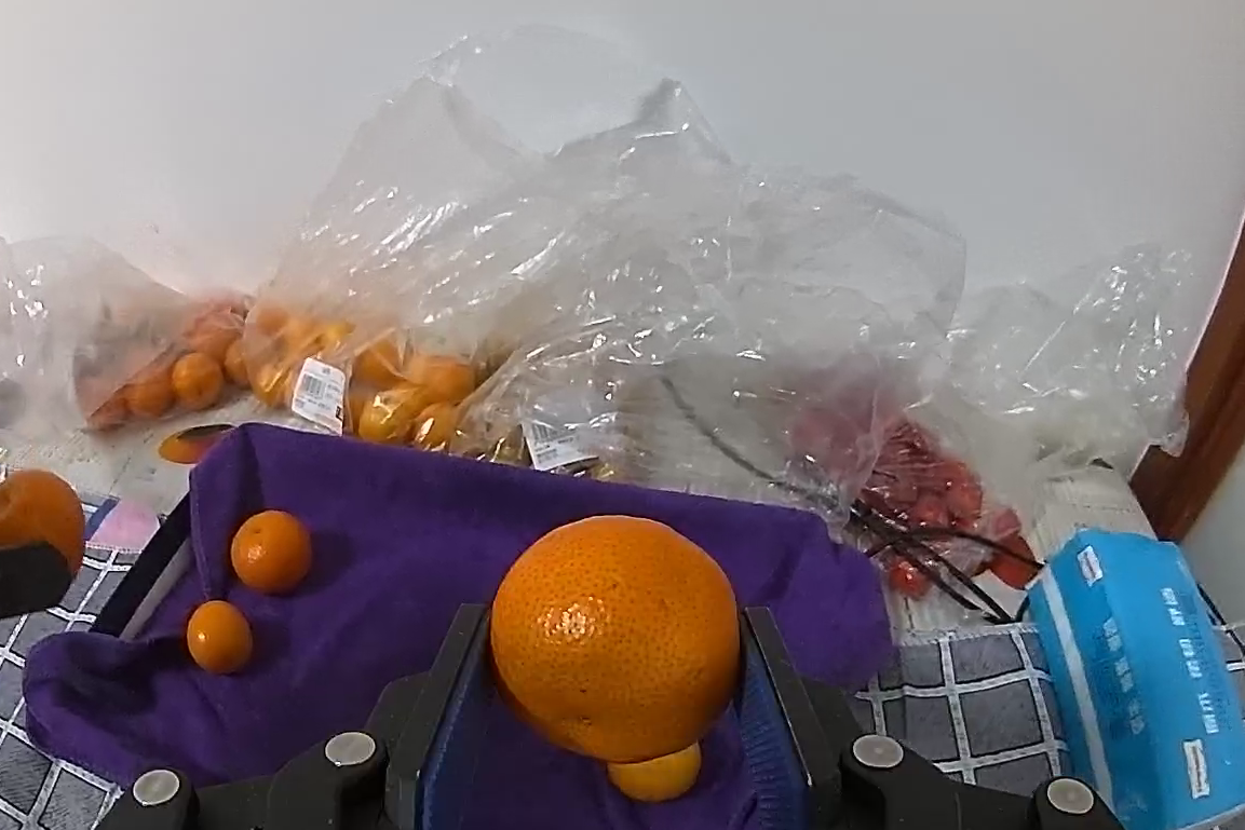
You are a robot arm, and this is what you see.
### If the image were flipped left-to-right, on which side of the blue tissue pack at (1150, 711) would the big orange at (616, 618) be, right or left?
Right

### Suppose the big orange at (616, 618) were placed in the blue tissue pack at (1150, 711)'s spot. Would it appear smaller in the camera image than it does now?
Yes

